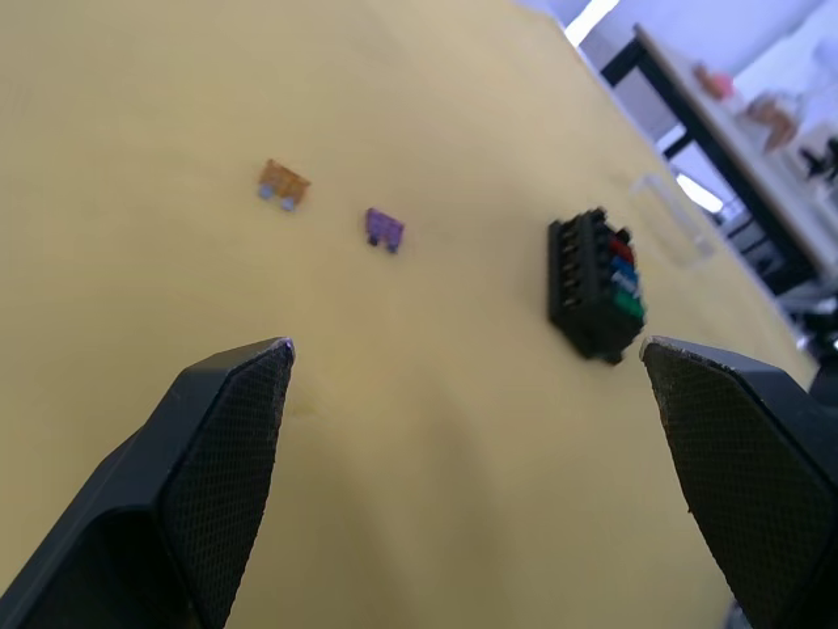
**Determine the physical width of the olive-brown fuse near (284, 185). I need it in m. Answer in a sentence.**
The width of the olive-brown fuse near (284, 185) is 0.019 m.

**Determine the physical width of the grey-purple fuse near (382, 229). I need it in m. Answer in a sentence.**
The width of the grey-purple fuse near (382, 229) is 0.017 m.

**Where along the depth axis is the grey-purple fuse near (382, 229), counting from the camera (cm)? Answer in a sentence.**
From the viewpoint of this photo, the grey-purple fuse near (382, 229) is 22.7 cm away.

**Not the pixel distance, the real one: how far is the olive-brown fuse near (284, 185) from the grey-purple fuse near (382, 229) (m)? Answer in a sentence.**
In the real scene, the olive-brown fuse near (284, 185) and the grey-purple fuse near (382, 229) are separated by 0.045 m, point to point.

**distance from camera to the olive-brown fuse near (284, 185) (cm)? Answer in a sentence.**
The camera is separated from the olive-brown fuse near (284, 185) by 20.8 cm.

